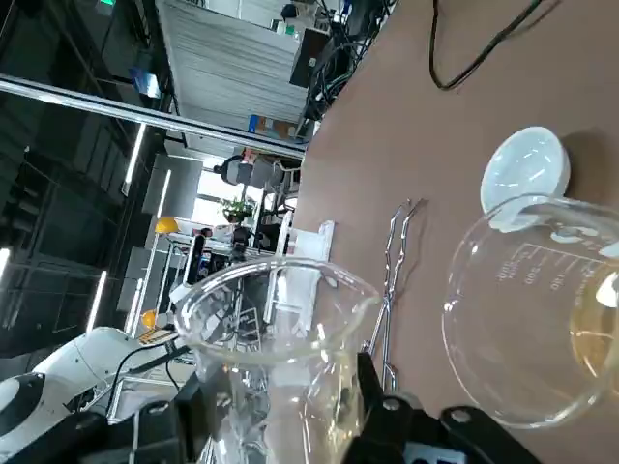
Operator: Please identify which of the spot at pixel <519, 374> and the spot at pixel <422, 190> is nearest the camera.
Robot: The spot at pixel <519, 374>.
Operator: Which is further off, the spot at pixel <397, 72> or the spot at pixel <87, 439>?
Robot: The spot at pixel <397, 72>.
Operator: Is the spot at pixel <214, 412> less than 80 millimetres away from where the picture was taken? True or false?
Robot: False.
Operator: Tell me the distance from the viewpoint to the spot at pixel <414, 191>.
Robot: 439 millimetres.
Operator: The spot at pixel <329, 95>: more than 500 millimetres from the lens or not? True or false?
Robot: True.
